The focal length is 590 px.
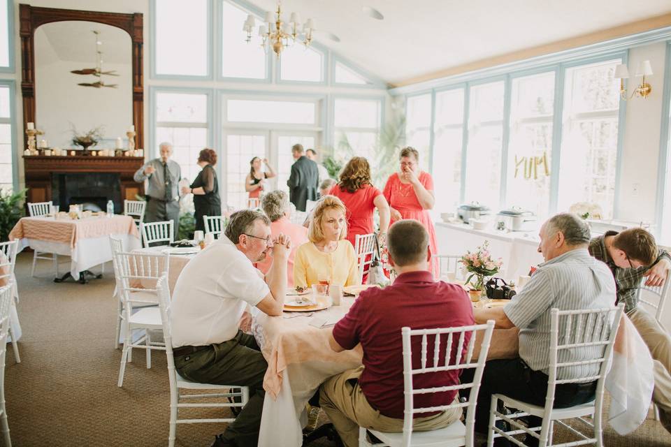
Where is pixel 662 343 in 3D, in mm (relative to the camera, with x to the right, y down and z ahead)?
(1795, 657, 3217)

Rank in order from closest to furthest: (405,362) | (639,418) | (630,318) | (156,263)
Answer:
(405,362) < (639,418) < (630,318) < (156,263)

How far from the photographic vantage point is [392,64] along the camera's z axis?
30.1 ft

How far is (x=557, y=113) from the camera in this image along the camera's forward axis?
6375 mm

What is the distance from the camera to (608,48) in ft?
18.4

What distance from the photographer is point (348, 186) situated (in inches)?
189

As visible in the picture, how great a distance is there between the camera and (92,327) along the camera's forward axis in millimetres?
5184

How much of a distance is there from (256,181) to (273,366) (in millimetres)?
5855

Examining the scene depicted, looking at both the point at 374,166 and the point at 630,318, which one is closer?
the point at 630,318

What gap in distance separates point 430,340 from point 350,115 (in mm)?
8259

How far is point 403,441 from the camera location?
2215 millimetres

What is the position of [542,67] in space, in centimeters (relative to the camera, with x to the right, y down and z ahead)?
(232, -175, 656)

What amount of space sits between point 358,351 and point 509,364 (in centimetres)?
71

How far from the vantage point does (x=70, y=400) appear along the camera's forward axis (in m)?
3.63

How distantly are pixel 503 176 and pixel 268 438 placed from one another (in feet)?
18.0

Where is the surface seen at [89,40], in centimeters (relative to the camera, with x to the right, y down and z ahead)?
(-382, -285, 910)

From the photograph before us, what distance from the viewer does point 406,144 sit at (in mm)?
9688

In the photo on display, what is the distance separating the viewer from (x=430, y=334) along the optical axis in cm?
221

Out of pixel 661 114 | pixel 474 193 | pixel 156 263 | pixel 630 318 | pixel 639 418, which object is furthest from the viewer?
pixel 474 193

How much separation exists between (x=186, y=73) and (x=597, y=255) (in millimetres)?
7720

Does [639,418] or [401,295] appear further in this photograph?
[639,418]

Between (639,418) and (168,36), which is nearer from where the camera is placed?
(639,418)

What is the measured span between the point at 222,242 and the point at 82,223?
15.0ft
